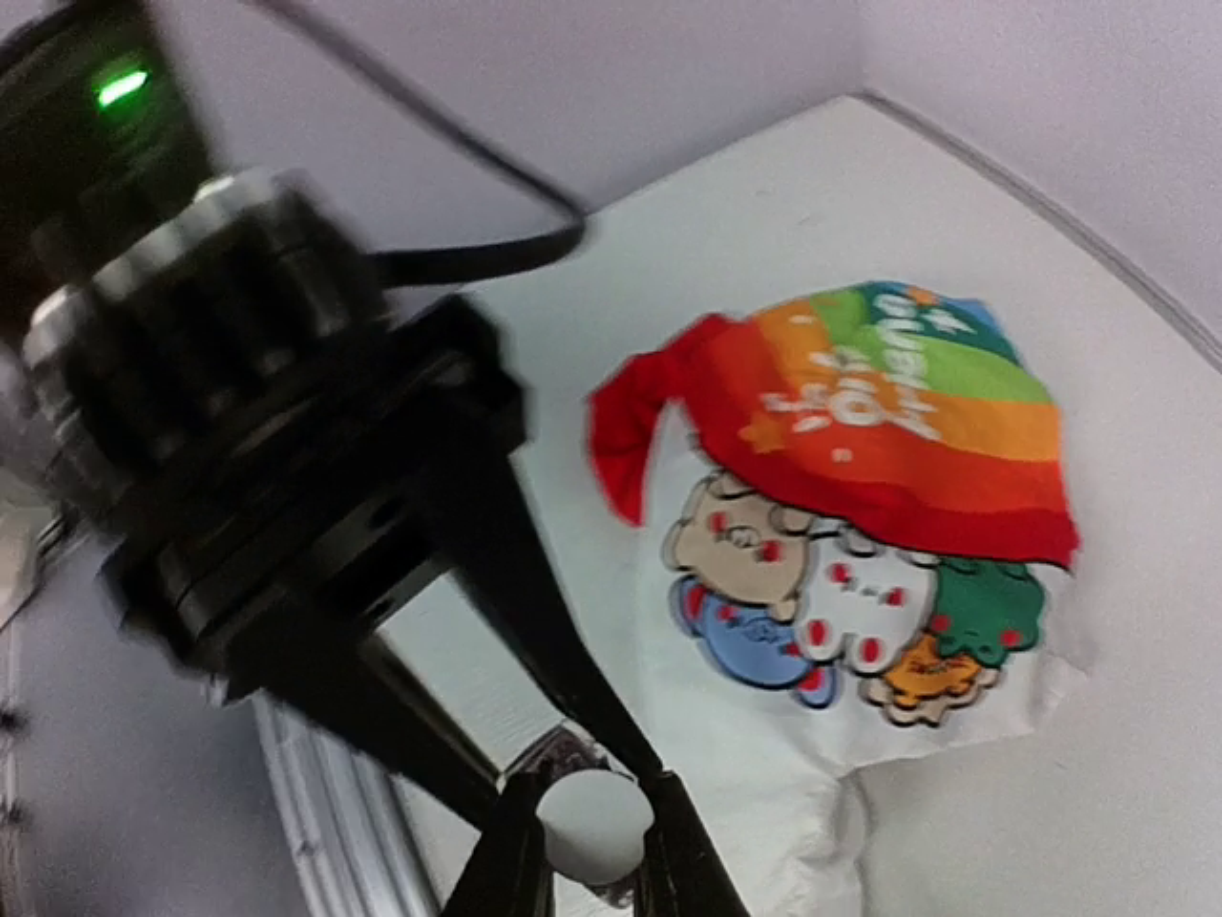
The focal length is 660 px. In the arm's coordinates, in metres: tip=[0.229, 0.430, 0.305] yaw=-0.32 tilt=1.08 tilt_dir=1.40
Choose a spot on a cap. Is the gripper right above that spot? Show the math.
Cap: pixel (594, 826)
Spot straight below the gripper: (611, 788)
Error right in the image ≈ 0.001 m
Error up in the image ≈ -0.006 m
Image right, in the arm's axes = (cos(yaw), sin(yaw)) = (cos(-0.32), sin(-0.32)) = (0.949, -0.315)
Image up, in the arm's axes = (-sin(yaw), cos(yaw)) = (0.315, 0.949)
Move = error right × image right + error up × image up = 0.001 × (0.949, -0.315) + (-0.006) × (0.315, 0.949) = (-0.001, -0.006) m
Goal = tip + move = (0.229, 0.430) + (-0.001, -0.006) = (0.228, 0.424) m
Distance to move = √((-0.001)² + (-0.006)²) = 0.006 m
Lined up (within 0.02 m)? 0.006 < 0.02, so yes
